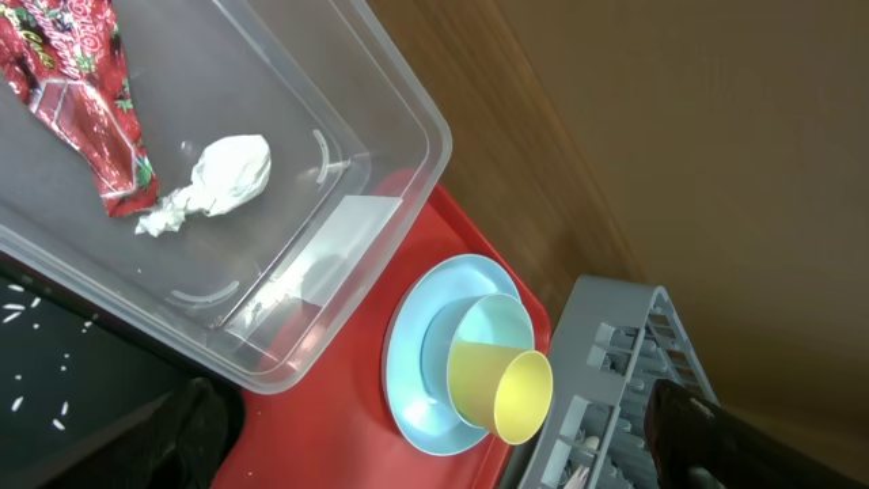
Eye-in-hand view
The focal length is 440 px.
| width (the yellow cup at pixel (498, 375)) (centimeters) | 8.9 |
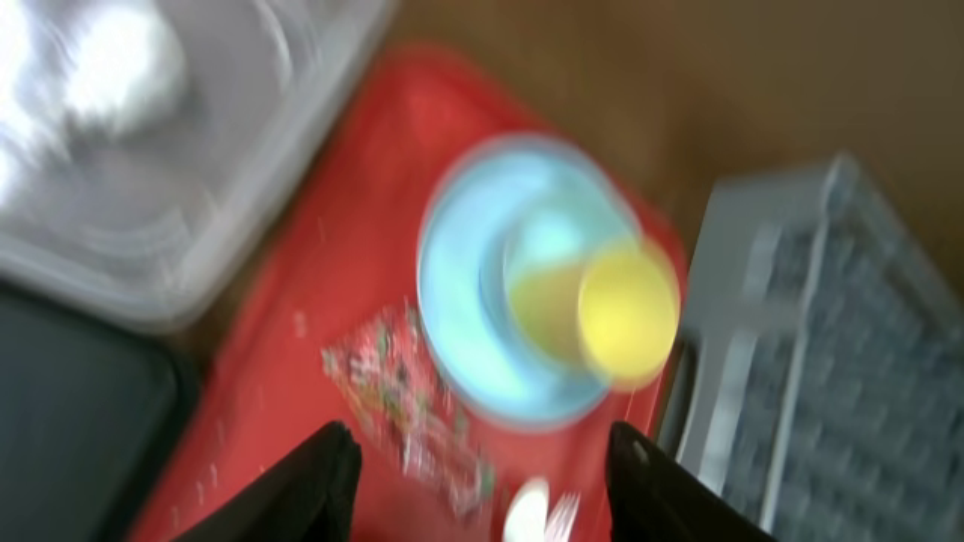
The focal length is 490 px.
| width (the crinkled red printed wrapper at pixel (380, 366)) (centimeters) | 5.5 |
